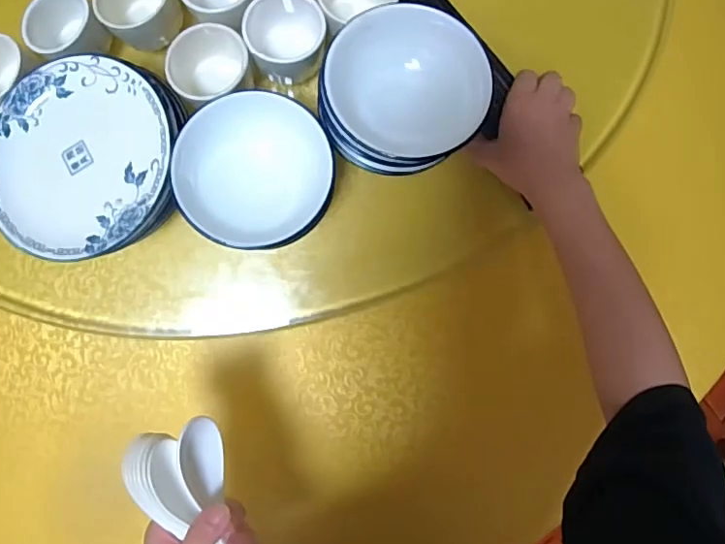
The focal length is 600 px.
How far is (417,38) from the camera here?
0.387 meters

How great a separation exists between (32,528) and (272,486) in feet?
0.874

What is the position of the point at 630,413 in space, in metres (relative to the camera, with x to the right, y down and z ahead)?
(0.178, 0.088, 0.354)

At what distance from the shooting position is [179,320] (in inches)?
20.01

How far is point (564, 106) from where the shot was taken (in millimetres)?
457

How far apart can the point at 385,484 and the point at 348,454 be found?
0.155 ft

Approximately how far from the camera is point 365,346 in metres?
0.529

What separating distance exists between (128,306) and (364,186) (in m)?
0.236

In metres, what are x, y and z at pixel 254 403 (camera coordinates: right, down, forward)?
(-0.096, 0.117, 0.518)

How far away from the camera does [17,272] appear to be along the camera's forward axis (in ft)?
1.635

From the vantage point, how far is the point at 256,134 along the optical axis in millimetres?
409

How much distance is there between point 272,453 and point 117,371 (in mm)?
163

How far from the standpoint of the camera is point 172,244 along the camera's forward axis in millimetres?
502

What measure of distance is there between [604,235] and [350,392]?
26.3 centimetres

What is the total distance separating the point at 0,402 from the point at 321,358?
12.78 inches

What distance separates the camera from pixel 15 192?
1.336ft

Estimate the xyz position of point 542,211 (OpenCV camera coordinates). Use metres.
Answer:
(0.127, -0.043, 0.404)

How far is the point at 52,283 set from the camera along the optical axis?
0.502m
